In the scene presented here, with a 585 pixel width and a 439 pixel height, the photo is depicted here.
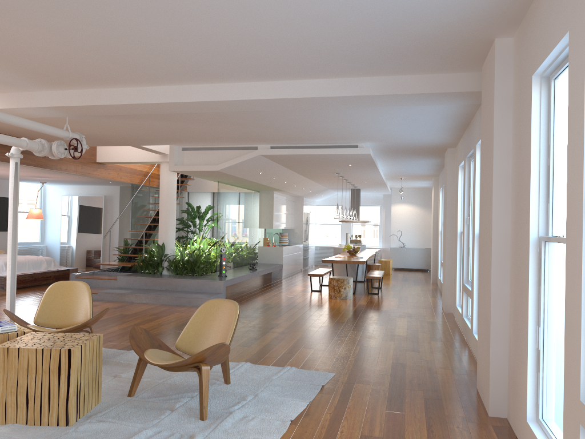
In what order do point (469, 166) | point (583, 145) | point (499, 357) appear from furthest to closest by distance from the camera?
point (469, 166), point (499, 357), point (583, 145)

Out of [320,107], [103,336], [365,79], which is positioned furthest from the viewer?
[103,336]

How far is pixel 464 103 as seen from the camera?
5.05 meters

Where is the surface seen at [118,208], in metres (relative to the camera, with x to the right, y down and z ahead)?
(-4.71, -0.30, 13.73)

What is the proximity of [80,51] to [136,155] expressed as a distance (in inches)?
234

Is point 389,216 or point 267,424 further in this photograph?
point 389,216

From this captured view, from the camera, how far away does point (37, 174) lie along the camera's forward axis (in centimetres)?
1068

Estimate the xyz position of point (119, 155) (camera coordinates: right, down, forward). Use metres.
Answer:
(-3.46, -1.27, 10.13)

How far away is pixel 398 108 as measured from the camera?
5644 millimetres

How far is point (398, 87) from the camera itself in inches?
187

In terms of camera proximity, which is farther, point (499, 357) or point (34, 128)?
point (34, 128)

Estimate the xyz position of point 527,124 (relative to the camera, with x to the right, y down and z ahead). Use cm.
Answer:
(150, -61, 323)

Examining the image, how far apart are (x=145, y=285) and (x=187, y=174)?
218cm

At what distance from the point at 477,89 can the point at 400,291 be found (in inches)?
274

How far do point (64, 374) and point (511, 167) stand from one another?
3.45 metres

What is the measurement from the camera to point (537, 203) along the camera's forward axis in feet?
10.2

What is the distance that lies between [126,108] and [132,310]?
11.8 feet

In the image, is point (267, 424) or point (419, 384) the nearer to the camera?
point (267, 424)

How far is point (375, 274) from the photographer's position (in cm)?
1063

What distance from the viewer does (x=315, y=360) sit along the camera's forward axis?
5.19 metres

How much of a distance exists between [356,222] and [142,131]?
28.6ft

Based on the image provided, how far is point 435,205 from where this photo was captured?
42.5 feet

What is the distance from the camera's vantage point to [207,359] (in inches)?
145
